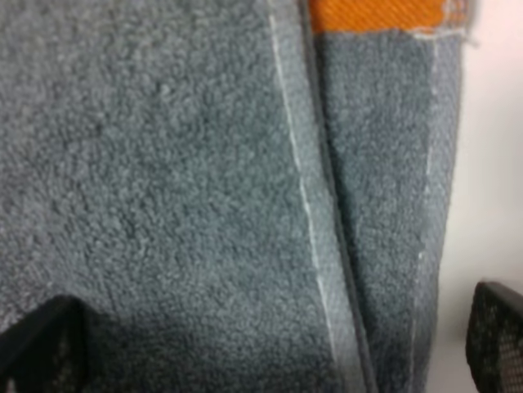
- I'm trying to aim at the orange tag @ [376, 14] — tell me the sideways and up/down shift.
A) right by 2 centimeters; up by 7 centimeters
B) right by 2 centimeters; down by 7 centimeters
- A) right by 2 centimeters; up by 7 centimeters
- Estimate the distance between the camera and the orange tag @ [376, 14].
A) 7 centimeters
B) 3 centimeters
C) 4 centimeters
D) 10 centimeters
- D) 10 centimeters
